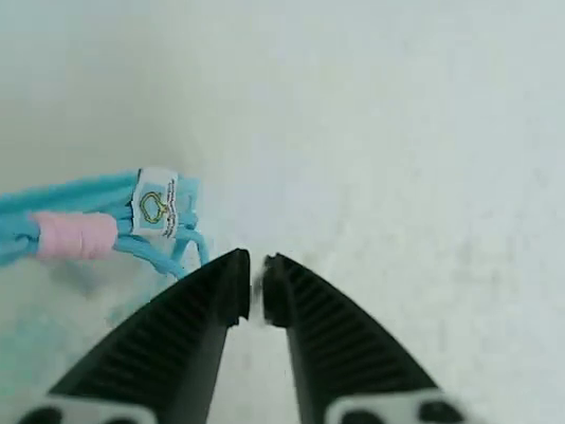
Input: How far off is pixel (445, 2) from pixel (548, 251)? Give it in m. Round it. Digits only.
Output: 0.17
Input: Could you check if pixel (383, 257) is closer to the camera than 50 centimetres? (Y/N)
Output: Y
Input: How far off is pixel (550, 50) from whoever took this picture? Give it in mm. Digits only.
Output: 295
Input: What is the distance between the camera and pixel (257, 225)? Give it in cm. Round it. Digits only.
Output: 31
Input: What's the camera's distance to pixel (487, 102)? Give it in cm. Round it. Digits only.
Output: 30
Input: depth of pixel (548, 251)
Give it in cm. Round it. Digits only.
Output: 28
